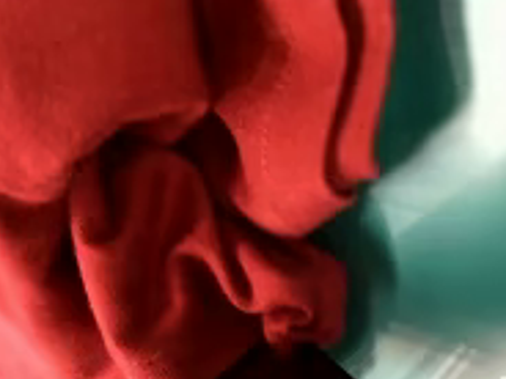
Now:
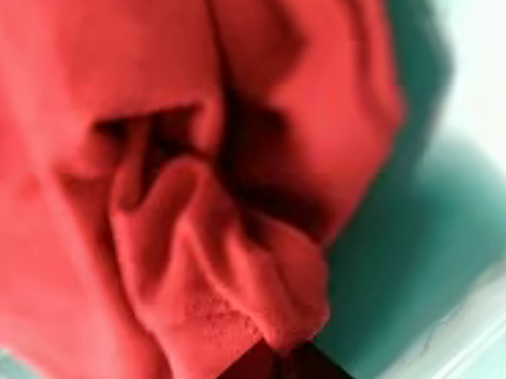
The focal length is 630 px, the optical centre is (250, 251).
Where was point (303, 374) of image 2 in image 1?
on the gripper
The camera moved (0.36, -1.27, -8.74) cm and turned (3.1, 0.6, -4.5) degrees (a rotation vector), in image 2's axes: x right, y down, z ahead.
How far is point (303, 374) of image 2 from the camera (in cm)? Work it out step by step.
Match in image 1: it moves with the camera, so can't triangulate
Depth ≈ 13.7 cm
